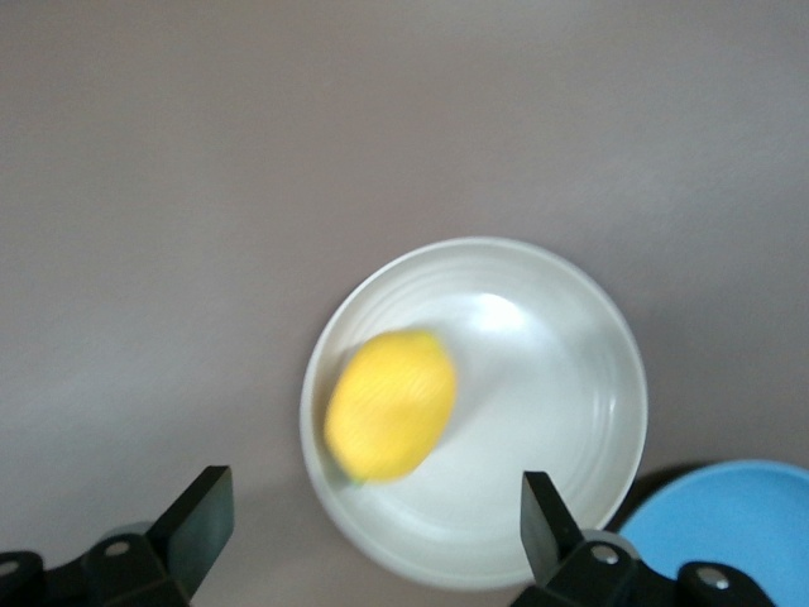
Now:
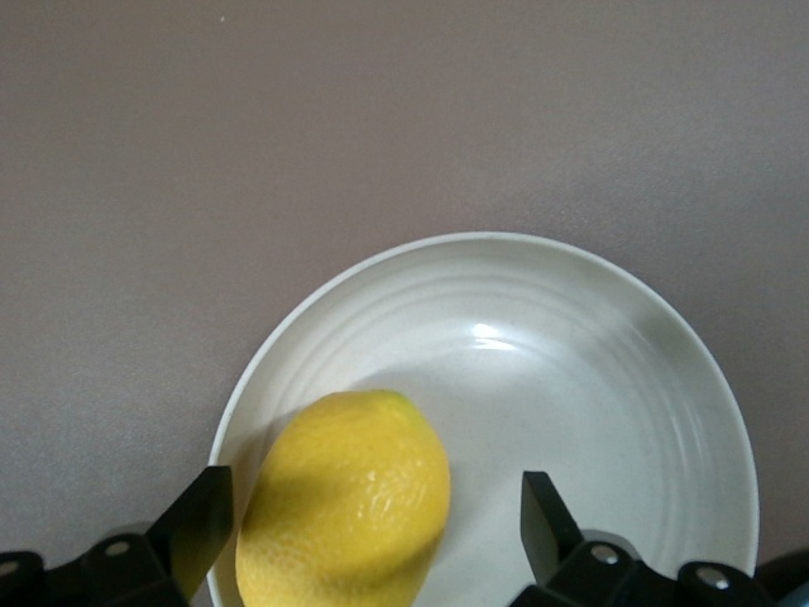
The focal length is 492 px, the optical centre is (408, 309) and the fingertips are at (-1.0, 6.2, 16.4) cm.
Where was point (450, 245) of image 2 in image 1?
[466, 247]
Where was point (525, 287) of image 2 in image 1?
[514, 276]
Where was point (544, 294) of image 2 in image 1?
[526, 281]
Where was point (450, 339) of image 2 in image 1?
[463, 305]
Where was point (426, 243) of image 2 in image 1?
[450, 244]
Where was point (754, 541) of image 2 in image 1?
[635, 466]
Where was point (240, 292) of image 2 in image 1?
[326, 266]
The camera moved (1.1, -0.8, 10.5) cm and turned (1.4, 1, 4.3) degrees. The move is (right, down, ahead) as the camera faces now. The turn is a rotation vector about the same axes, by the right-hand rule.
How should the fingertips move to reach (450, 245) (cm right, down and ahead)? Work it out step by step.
Same point in image 1: (466, 247)
Lens distortion: small
Corrected for the turn = (466, 247) rotated by (-1.4, -1, -4.3) degrees = (453, 255)
Disparity in y = 255 - 245 = 10 px
Pixels from centre = 255 - 309 = -54 px
Depth = (focal length * move down - pixels from centre * move ahead) / disparity = (492 * (-0.8) - (-54) * 10.5) / 10 = (-393.6 - (-567)) / 10 = 173.4 / 10 = 17.3 cm
Right of the camera = (x - centre x) * depth / focal length = (450 - 408) * 17.3 / 492 = 1.5 cm
Down from the camera = (y - centre y) * depth / focal length = (245 - 309) * 17.3 / 492 = -2.3 cm
Offset = (right, down, depth) - fingertips = (1.5, -2.3, 17.3) - (-1.0, 6.2, 16.4) = (2.5, -8.5, 0.9) cm
Would closing now pinch that exact spot? no
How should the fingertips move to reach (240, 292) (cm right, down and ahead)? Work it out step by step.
Same point in image 1: (326, 266)
Lens distortion: small
Corrected for the turn = (326, 266) rotated by (-1.4, -1, -4.3) degrees = (315, 285)
Disparity in x = 315 - 240 = 75 px
Pixels from centre = 315 - 408 = -93 px
Depth = (focal length * move right - pixels from centre * move ahead) / disparity = (492 * 1.1 - (-93) * 10.5) / 75 = (541.2 - (-976.5)) / 75 = 1517.7 / 75 = 20.2 cm
Right of the camera = (x - centre x) * depth / focal length = (240 - 408) * 20.2 / 492 = -6.9 cm
Down from the camera = (y - centre y) * depth / focal length = (292 - 309) * 20.2 / 492 = -0.7 cm
Offset = (right, down, depth) - fingertips = (-6.9, -0.7, 20.2) - (-1.0, 6.2, 16.4) = (-5.9, -6.9, 3.8) cm
Would closing now pinch that exact spot? no
